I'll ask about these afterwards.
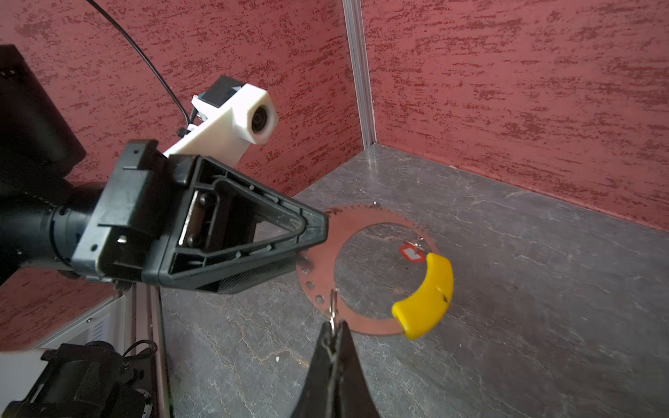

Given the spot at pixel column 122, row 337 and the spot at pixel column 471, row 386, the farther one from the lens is the spot at pixel column 122, row 337.
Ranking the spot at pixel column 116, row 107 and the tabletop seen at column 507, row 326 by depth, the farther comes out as the spot at pixel column 116, row 107.
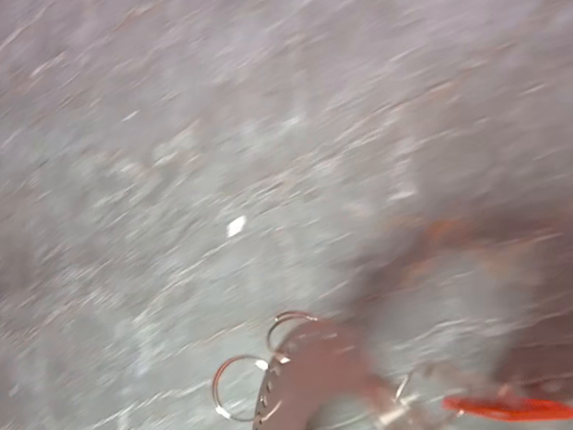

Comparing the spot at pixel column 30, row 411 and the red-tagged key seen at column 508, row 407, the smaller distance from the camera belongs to the red-tagged key seen at column 508, row 407.
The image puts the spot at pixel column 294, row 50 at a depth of twenty-four centimetres.
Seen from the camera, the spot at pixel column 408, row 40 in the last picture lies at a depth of twenty-one centimetres.
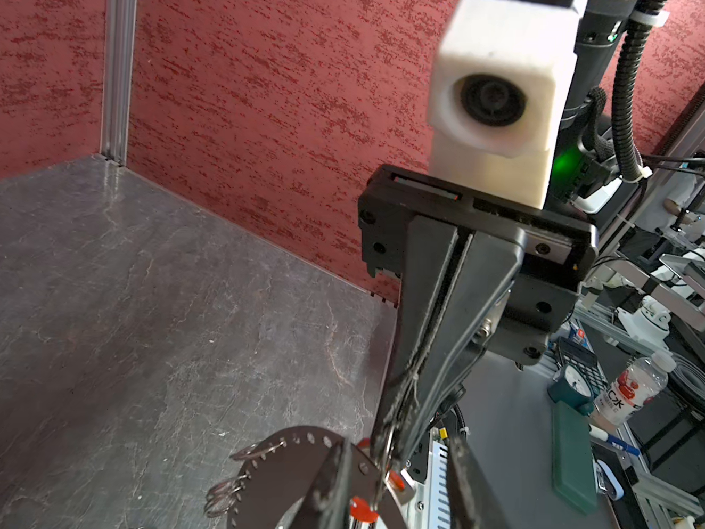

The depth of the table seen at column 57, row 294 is fifty-five centimetres.
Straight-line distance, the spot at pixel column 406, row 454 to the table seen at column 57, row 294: sixty centimetres.
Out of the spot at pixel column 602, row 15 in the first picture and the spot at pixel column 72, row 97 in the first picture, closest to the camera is the spot at pixel column 602, row 15 in the first picture.
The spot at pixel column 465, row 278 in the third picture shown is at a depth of thirteen centimetres.
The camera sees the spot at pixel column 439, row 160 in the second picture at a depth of nineteen centimetres.
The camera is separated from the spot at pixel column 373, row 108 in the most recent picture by sixty-nine centimetres.
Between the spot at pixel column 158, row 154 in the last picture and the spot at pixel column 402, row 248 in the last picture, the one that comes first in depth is the spot at pixel column 402, row 248 in the last picture.
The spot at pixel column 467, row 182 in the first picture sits fifty-five centimetres from the camera.
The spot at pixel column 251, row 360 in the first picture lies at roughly thirty-six centimetres from the camera.
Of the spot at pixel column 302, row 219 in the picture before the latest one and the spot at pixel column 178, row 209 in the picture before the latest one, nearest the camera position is the spot at pixel column 302, row 219 in the picture before the latest one.
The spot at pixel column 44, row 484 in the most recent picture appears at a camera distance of thirty-nine centimetres.
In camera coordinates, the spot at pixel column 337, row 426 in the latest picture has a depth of fifty-four centimetres.
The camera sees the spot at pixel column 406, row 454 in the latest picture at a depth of twelve centimetres.
